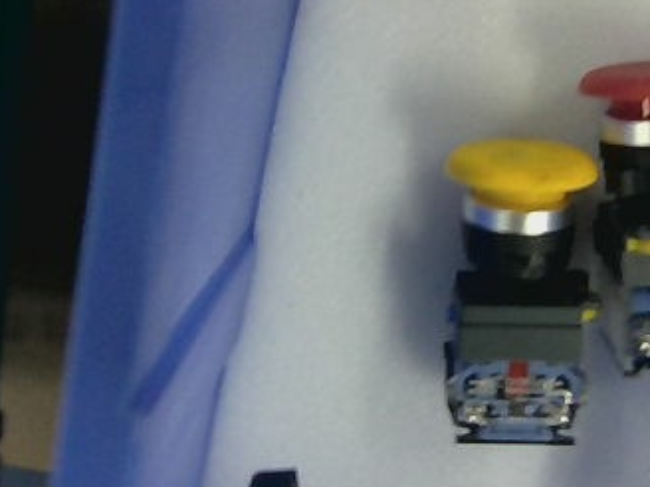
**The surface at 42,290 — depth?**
0.311 m.

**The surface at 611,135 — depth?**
0.224 m.

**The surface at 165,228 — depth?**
0.163 m.

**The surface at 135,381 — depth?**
0.170 m.

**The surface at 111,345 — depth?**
0.164 m.

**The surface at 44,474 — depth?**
0.329 m.

